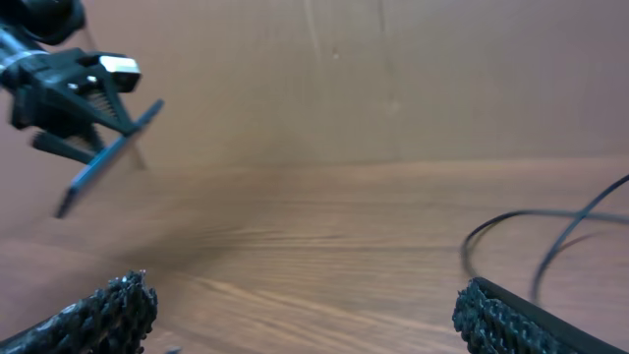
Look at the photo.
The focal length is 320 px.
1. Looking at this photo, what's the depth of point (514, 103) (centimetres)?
The scene depth at point (514, 103) is 51.0 centimeters.
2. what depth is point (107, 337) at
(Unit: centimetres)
The camera sees point (107, 337) at a depth of 7.4 centimeters.
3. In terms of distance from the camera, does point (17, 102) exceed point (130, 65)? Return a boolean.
False
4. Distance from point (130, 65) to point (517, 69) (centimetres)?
The Euclidean distance from point (517, 69) to point (130, 65) measures 55.3 centimeters.
